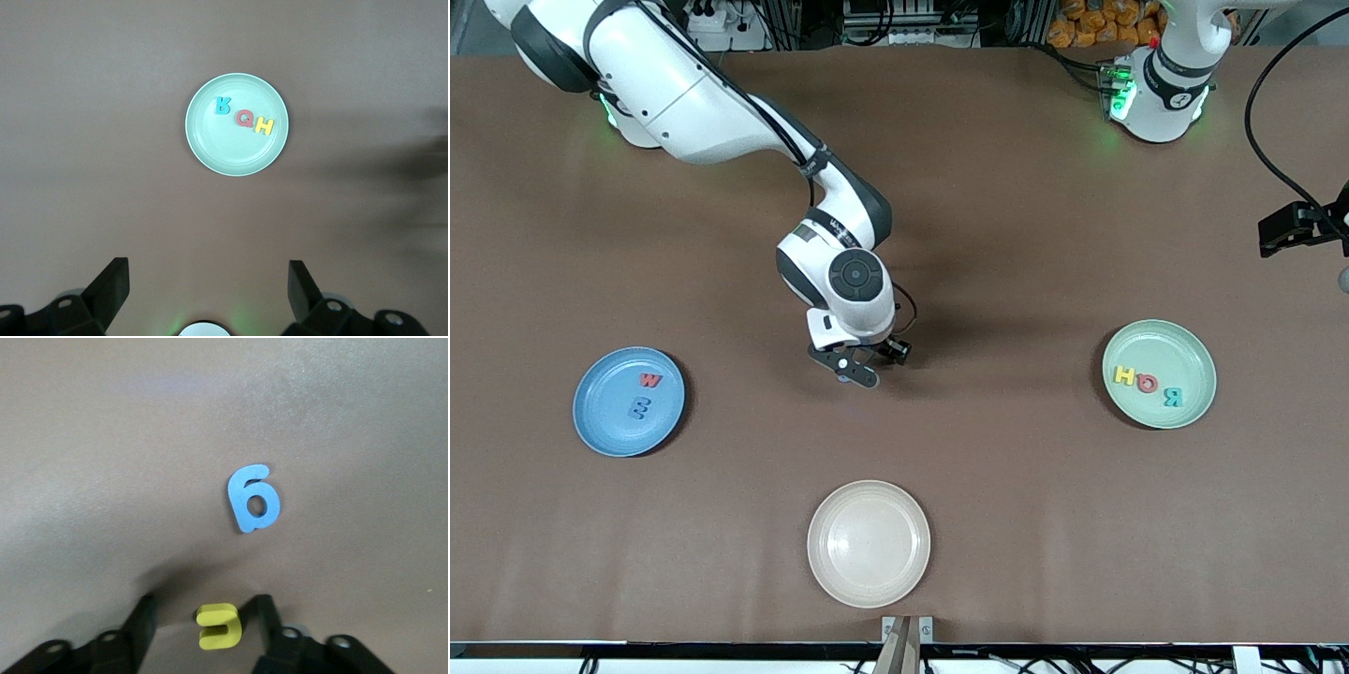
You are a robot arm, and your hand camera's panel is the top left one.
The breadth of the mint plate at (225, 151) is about 20 centimetres.
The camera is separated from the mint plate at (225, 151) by 56 centimetres.
